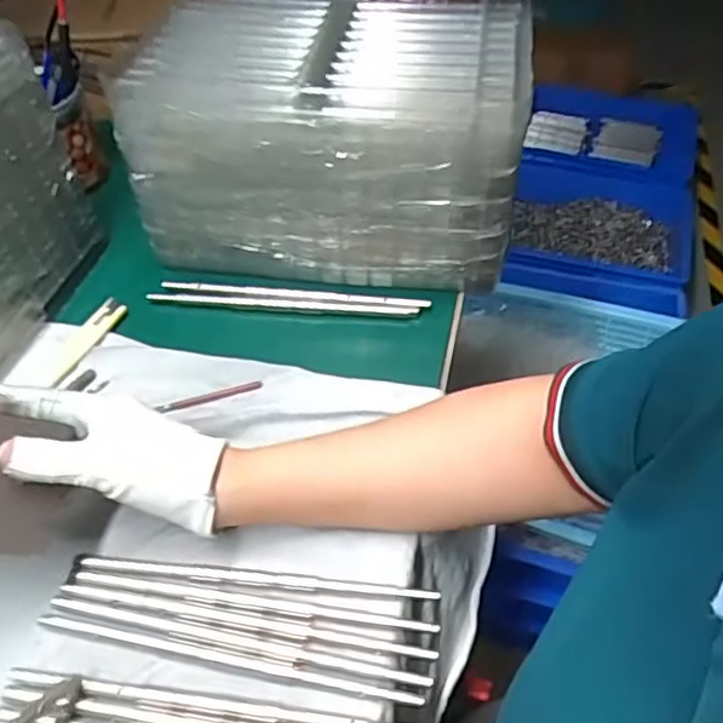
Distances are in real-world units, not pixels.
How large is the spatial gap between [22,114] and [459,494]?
38.0 cm

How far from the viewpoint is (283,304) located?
53.4 centimetres

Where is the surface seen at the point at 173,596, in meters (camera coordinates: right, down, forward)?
(-0.106, 0.132, 0.391)

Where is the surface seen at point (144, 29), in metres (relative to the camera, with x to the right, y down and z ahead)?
(-0.282, -0.431, 0.896)

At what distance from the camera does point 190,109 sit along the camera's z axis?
1.465 ft

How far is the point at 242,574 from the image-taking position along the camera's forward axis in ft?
1.31

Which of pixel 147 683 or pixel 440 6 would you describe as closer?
pixel 147 683

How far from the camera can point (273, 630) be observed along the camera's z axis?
37.8cm

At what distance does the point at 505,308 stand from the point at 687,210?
32.16 inches

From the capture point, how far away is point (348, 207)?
0.49 meters

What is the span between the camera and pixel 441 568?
446 millimetres

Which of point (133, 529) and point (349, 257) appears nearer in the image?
point (133, 529)

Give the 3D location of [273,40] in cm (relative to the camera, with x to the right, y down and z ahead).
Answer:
(-6.1, -22.0, 47.5)

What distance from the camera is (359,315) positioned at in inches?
20.85

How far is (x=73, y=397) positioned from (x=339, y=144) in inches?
9.16

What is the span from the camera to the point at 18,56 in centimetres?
44.1

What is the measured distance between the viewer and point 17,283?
1.611 ft

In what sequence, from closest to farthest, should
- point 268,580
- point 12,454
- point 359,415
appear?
point 12,454, point 268,580, point 359,415

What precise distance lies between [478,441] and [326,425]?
0.380 feet

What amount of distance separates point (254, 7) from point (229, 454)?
0.34 metres

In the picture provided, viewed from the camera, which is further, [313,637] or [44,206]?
[44,206]

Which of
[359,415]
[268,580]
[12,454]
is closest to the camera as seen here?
[12,454]

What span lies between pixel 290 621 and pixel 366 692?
55 mm
